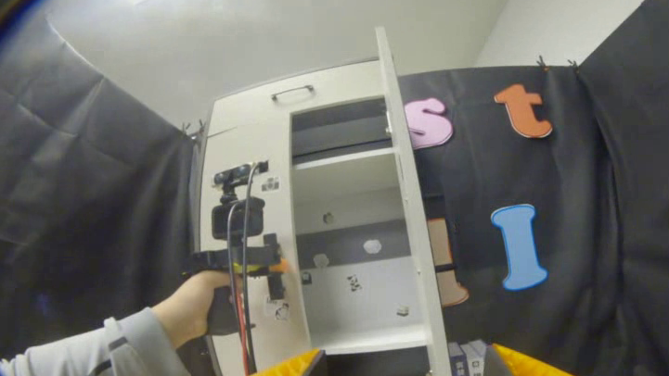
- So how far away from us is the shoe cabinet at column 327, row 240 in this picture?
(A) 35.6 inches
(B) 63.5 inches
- A
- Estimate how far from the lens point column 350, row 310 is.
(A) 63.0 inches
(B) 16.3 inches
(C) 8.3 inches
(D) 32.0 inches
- D
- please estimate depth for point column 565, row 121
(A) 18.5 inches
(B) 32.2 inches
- B
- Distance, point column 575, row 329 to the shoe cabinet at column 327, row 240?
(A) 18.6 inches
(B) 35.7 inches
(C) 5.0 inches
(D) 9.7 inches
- B
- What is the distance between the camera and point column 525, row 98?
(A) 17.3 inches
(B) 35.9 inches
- B
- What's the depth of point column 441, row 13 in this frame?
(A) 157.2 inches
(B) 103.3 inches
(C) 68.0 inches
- C
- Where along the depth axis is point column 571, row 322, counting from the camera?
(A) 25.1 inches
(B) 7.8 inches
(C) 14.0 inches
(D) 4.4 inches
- A
